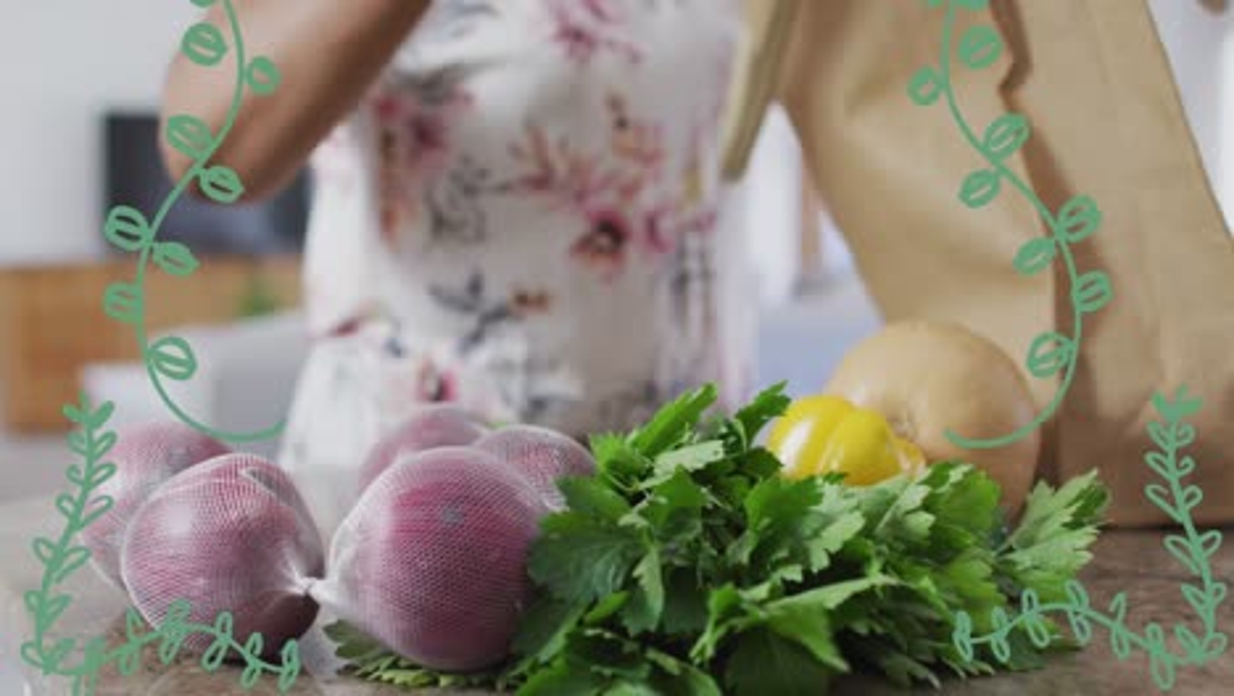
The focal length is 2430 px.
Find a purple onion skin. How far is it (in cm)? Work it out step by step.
Location: (439, 560)
Endpoints: (394, 649), (489, 454)
Apparent span = sqrt((489 - 394)^2 + (649 - 454)^2) = 217 px
Real span ≈ 8.1 cm
Distance from the camera = focal length * real span / apparent span = 2430 * 8.1 / 217 = 90.7 cm
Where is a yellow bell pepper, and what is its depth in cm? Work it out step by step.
Location: (839, 441)
Endpoints: (773, 428), (924, 460)
Apparent span = sqrt((924 - 773)^2 + (460 - 428)^2) = 154 px
Real span ≈ 6.7 cm
Distance from the camera = focal length * real span / apparent span = 2430 * 6.7 / 154 = 105.7 cm
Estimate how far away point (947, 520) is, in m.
0.96
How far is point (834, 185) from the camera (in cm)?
134.7
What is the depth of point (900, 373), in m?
1.16
